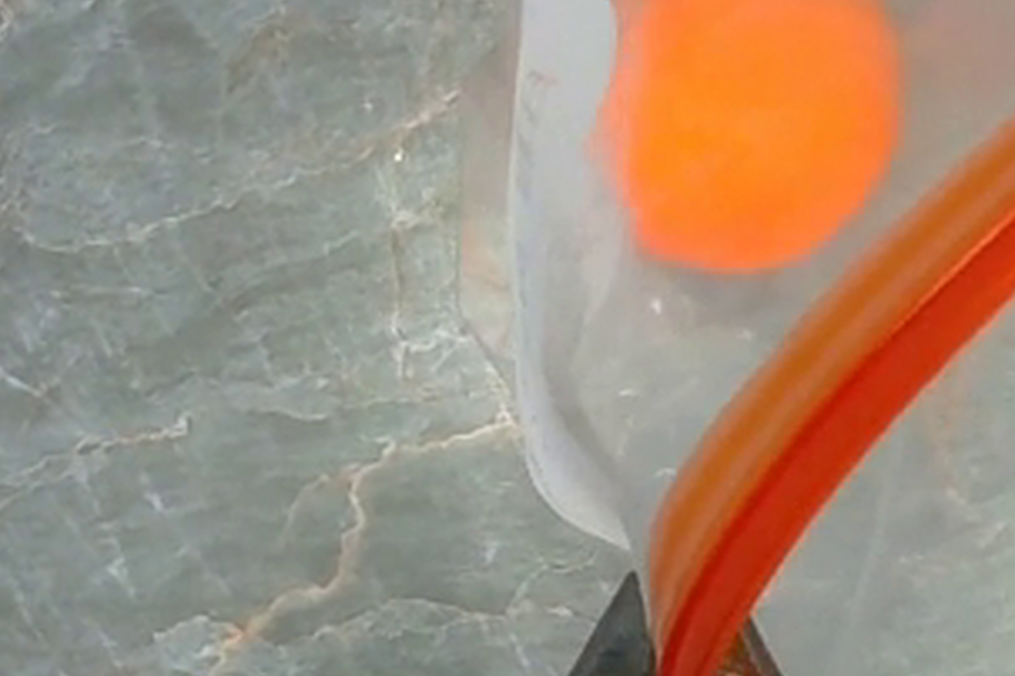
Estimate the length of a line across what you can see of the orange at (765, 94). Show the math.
Actual size ≈ 7.3 cm
Endpoints: (613, 78), (899, 109)
Size in pixels = sqrt((899 - 613)^2 + (109 - 78)^2) = 288 px
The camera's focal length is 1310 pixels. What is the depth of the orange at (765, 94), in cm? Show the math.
Depth = focal length * actual size / size in pixels = 1310 * 7.3 / 288 = 33.2 cm
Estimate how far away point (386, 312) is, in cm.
35.2
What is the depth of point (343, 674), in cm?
39.0
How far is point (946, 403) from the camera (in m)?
0.353
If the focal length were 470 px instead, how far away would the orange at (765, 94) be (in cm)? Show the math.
Depth = focal length * actual size / size in pixels = 470 * 7.3 / 288 = 11.9 cm
